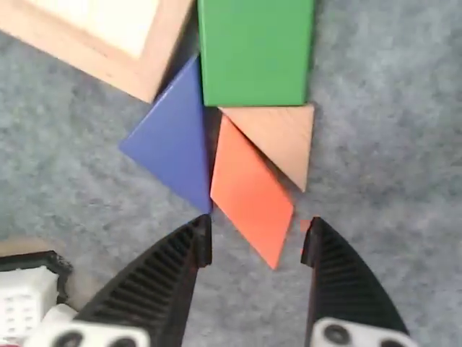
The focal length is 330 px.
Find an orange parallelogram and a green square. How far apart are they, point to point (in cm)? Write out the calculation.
Orange parallelogram: at (250, 191), depth: about 12.9 cm
Green square: at (255, 51), depth: about 10.4 cm
Difference in the image plane: about 4.6 cm
Depth difference = 12.9 - 10.4 = 2.5 cm
Total distance = sqrt(difference in the image plane^2 + depth difference^2) = sqrt(4.6^2 + 2.5^2) = 5.2 cm
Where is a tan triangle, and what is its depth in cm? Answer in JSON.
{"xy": [277, 142], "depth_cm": 12.0}
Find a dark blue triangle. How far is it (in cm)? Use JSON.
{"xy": [174, 144], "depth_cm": 12.1}
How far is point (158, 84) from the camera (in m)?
0.11
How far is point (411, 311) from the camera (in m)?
0.16
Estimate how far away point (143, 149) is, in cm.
12.3
